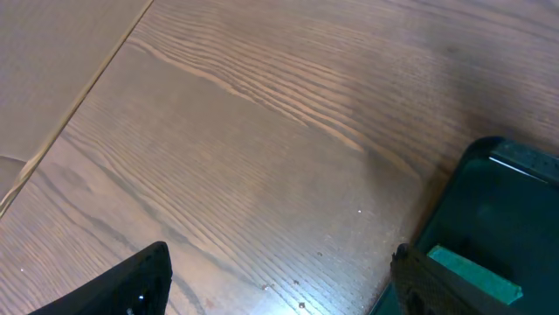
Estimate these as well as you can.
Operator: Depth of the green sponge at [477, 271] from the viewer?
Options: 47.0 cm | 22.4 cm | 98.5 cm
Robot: 22.4 cm
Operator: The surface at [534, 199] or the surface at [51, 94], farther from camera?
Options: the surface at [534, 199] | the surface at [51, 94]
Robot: the surface at [51, 94]
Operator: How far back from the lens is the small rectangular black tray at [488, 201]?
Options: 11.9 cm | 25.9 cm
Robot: 25.9 cm
